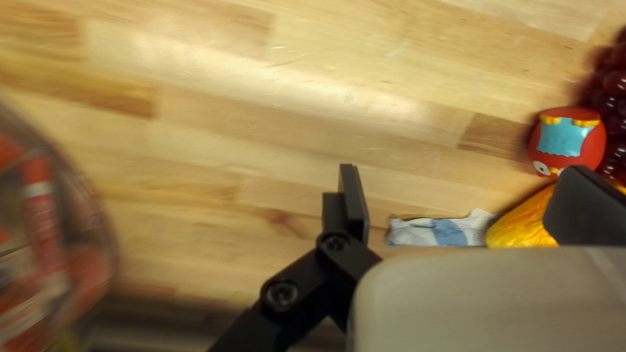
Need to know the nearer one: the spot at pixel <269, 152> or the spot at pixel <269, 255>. spot at pixel <269, 152>
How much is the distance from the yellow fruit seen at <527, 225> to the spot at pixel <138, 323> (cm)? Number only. 46.5
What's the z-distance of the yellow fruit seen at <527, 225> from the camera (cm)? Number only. 31.1
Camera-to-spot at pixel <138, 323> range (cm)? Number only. 45.1
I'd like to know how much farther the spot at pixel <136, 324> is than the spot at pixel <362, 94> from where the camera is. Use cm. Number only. 17.5
